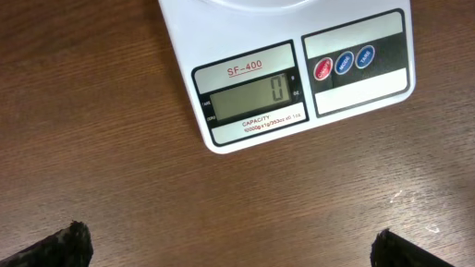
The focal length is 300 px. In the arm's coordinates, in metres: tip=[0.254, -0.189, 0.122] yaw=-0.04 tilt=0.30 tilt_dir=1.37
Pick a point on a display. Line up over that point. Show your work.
Display: at (264, 92)
Where the gripper would land: (227, 156)
Gap right in the picture ≈ 0.024 m
Gap up in the picture ≈ 0.047 m
Picture right, in the arm's axes = (cos(yaw), sin(yaw)) = (cos(-0.04), sin(-0.04)) = (0.999, -0.040)
Picture up, in the arm's axes = (-sin(yaw), cos(yaw)) = (0.040, 0.999)
Move = gap right · picture right + gap up · picture up = 0.024 · (0.999, -0.040) + 0.047 · (0.040, 0.999) = (0.026, 0.046) m
Goal = tip + move = (0.254, -0.189) + (0.026, 0.046) = (0.280, -0.143) m
Length of the move = √(0.026² + 0.046²) = 0.053 m
Lined up before the move (within 0.02 m)? 0.053 ≥ 0.02, so no
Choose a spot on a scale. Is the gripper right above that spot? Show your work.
Scale: at (293, 40)
Where the gripper would land: (227, 156)
Gap right in the picture ≈ 0.042 m
Gap up in the picture ≈ 0.081 m
Picture right, in the arm's axes = (cos(yaw), sin(yaw)) = (cos(-0.04), sin(-0.04)) = (0.999, -0.040)
Picture up, in the arm's axes = (-sin(yaw), cos(yaw)) = (0.040, 0.999)
Move = gap right · picture right + gap up · picture up = 0.042 · (0.999, -0.040) + 0.081 · (0.040, 0.999) = (0.045, 0.079) m
Goal = tip + move = (0.254, -0.189) + (0.045, 0.079) = (0.299, -0.110) m
Length of the move = √(0.045² + 0.079²) = 0.091 m
Lined up (within 0.02 m)? 0.091 ≥ 0.02, so no
